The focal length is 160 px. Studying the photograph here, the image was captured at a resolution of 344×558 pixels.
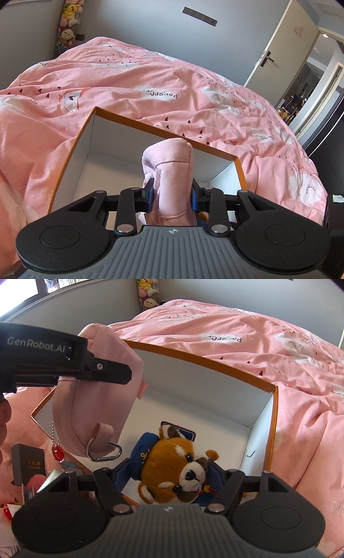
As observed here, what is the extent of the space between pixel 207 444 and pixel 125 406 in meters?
0.173

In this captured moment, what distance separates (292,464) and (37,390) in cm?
55.4

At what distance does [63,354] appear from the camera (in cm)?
6.4

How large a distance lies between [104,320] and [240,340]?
5.197 ft

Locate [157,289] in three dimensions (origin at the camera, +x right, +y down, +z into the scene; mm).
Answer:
(-155, -1735, 1526)

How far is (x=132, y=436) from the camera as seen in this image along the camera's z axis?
0.279 meters

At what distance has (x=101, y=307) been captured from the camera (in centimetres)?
126.0

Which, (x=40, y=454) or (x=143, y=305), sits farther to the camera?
(x=143, y=305)

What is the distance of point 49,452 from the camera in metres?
0.261

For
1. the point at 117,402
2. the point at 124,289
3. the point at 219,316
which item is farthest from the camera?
the point at 124,289

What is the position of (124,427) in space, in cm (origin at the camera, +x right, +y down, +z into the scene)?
(-8.4, 0.7, 29.1)

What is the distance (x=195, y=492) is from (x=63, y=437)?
11.3 centimetres

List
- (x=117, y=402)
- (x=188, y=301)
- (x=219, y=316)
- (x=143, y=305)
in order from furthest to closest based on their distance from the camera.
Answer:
(x=143, y=305)
(x=188, y=301)
(x=219, y=316)
(x=117, y=402)

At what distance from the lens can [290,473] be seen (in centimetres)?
19.8

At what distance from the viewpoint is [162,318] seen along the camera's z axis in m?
0.686

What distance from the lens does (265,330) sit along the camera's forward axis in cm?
50.6

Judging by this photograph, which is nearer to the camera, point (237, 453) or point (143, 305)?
point (237, 453)

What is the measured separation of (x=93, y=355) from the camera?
96 mm

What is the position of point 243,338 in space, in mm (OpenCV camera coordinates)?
(256, -295, 463)

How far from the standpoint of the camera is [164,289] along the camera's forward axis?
157.1cm

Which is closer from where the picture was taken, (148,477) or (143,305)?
(148,477)

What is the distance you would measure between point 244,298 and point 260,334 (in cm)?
140.5

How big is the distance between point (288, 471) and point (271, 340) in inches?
20.89
